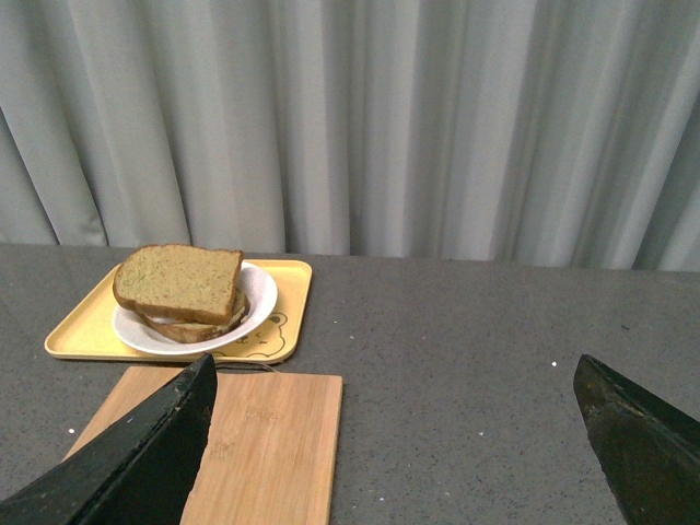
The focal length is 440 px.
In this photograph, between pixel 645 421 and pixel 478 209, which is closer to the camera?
pixel 645 421

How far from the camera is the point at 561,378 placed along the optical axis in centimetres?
47.9

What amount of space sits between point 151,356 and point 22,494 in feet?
1.570

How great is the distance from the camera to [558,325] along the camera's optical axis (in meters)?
0.562

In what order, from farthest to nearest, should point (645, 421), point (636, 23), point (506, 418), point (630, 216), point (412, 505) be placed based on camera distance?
point (630, 216) > point (636, 23) > point (506, 418) > point (412, 505) > point (645, 421)

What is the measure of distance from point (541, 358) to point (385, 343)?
0.183 meters

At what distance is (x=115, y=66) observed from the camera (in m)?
0.567

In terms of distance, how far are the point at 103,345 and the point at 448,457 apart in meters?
0.421

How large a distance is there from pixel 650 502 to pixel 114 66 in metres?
0.683

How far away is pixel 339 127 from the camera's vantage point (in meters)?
0.632

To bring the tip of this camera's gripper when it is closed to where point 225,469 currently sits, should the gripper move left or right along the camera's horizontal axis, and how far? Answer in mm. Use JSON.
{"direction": "left", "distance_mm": 113}

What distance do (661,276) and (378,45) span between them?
545 millimetres

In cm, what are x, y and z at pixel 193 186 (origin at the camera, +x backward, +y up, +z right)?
(-69.0, 12.9, -25.0)

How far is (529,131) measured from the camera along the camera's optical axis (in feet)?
2.084

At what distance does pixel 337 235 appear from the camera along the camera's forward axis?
71.5 cm

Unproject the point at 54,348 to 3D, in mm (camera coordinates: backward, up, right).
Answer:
(-516, -96, -354)

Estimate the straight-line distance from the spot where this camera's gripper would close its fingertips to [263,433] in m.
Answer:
0.335

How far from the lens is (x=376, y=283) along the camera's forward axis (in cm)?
65.3

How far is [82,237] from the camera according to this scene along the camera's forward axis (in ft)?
2.420

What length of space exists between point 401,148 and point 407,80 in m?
0.093

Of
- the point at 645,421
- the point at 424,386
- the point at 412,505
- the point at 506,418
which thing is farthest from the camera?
the point at 424,386

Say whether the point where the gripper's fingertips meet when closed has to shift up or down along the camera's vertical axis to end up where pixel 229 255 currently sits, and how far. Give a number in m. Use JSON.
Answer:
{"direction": "up", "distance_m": 0.038}

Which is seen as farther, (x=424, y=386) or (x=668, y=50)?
(x=668, y=50)

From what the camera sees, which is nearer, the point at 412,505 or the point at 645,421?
the point at 645,421

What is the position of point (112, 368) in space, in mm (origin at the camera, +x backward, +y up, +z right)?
(-497, -115, -274)

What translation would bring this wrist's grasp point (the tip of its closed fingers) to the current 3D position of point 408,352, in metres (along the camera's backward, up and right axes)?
(-0.414, -0.078, 0.061)

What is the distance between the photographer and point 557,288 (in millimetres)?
637
